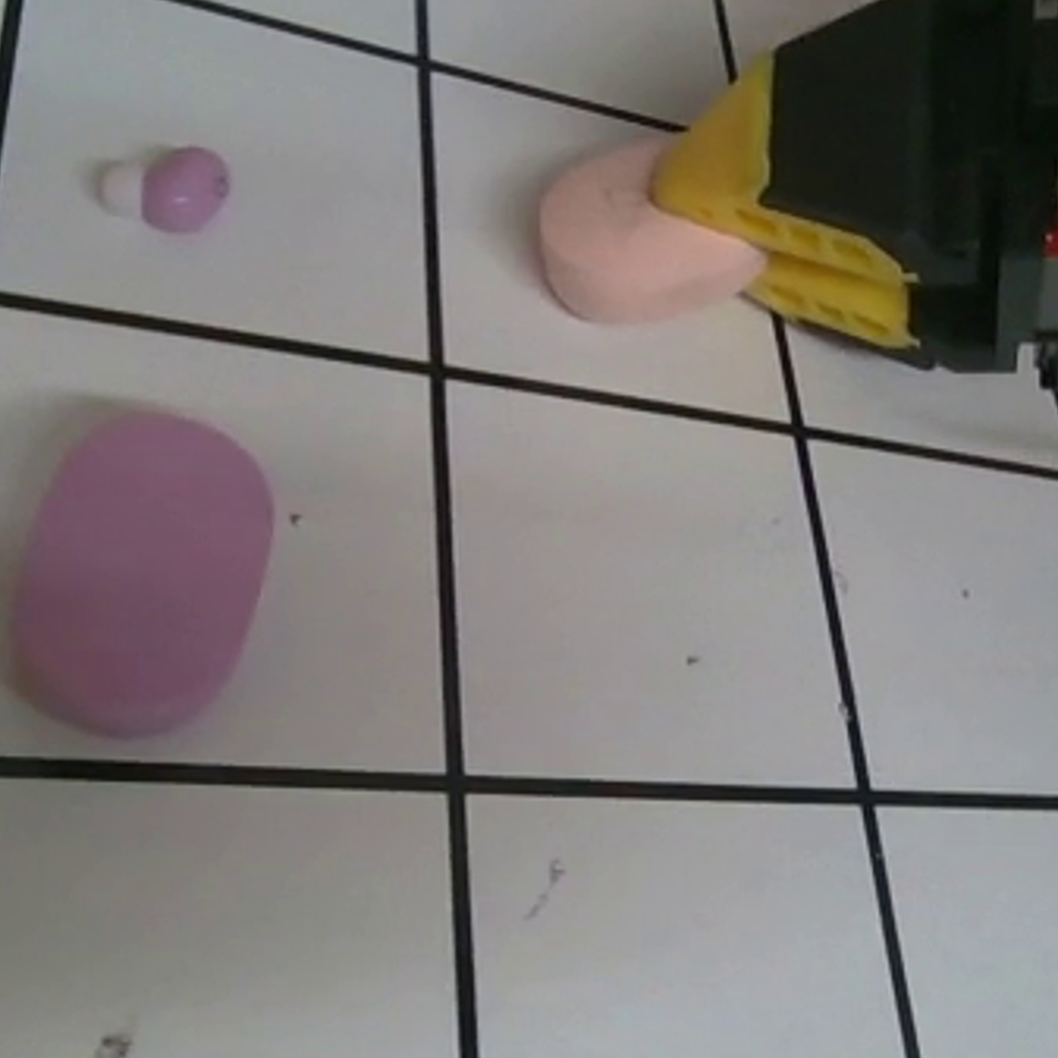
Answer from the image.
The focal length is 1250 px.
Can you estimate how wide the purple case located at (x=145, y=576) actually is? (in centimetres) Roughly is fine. roughly 4 cm
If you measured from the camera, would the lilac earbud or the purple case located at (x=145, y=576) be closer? the purple case
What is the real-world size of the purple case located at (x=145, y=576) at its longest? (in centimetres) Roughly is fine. roughly 6 cm
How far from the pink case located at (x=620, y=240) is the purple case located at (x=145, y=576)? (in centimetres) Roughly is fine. roughly 15 cm
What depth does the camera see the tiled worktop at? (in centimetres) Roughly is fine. roughly 30 cm
